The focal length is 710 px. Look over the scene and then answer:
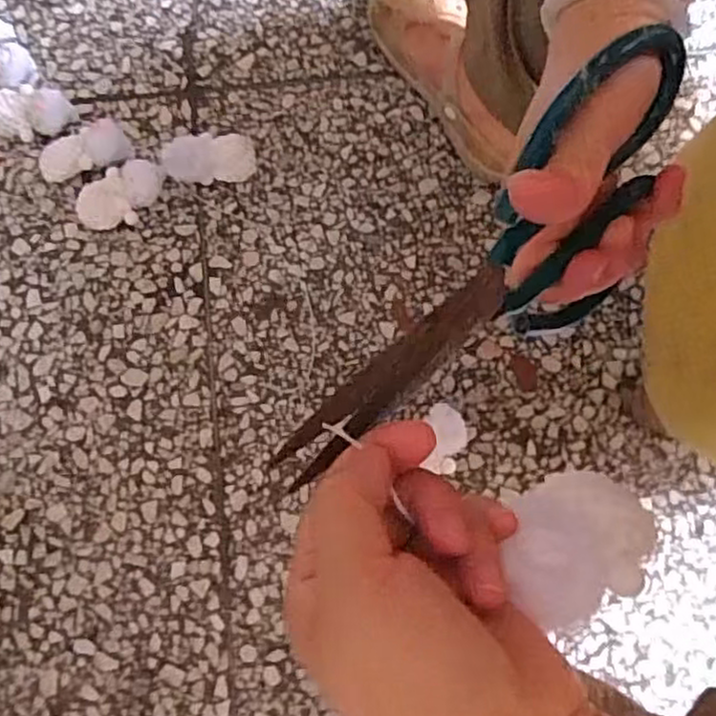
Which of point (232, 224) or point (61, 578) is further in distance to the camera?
point (232, 224)

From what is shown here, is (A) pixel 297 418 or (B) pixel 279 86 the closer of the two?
(A) pixel 297 418

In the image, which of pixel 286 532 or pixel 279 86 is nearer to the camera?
pixel 286 532

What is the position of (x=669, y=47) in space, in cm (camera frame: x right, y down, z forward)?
(10.9, -10.9, 24.9)

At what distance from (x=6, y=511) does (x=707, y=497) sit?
0.614m

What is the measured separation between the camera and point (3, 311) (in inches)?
24.96

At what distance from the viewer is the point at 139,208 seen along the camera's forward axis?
2.129ft

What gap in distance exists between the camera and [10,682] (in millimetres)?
578

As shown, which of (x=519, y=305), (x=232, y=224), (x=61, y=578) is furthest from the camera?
(x=232, y=224)

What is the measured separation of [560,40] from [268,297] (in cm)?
42.2

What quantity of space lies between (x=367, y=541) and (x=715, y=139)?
0.483 meters

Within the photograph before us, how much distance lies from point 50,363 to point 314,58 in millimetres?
397

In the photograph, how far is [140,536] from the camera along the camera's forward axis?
60.5cm

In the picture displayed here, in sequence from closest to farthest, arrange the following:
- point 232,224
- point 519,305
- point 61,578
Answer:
point 519,305 < point 61,578 < point 232,224

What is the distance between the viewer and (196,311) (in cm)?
64.5

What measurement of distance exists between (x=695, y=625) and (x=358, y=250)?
43.4cm

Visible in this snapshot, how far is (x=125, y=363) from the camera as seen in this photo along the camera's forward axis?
2.073 feet

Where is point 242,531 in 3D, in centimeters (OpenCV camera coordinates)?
(-10.0, 15.0, 61.2)

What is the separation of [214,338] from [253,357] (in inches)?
1.58

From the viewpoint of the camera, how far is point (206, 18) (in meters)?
0.705

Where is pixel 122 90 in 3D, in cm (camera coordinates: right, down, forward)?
(-23.5, -26.7, 68.1)

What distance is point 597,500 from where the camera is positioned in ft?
0.878

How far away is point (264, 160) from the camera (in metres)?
0.674
